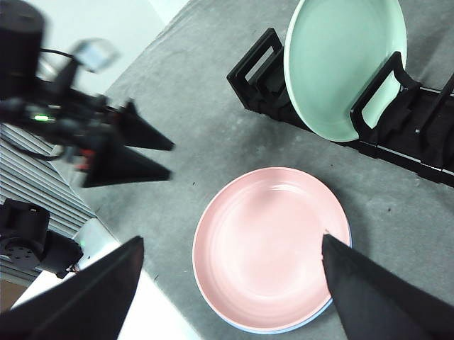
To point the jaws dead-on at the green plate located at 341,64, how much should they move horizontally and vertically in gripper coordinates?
5.4 in right, then 1.9 in up.
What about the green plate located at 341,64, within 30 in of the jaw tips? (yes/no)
Yes.
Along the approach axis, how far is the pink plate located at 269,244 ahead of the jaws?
9.6 in.
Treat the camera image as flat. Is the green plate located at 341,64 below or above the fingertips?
Above.
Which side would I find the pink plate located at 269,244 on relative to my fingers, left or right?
Right.
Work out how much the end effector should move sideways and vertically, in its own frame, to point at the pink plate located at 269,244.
1.9 in right, then 6.6 in down.
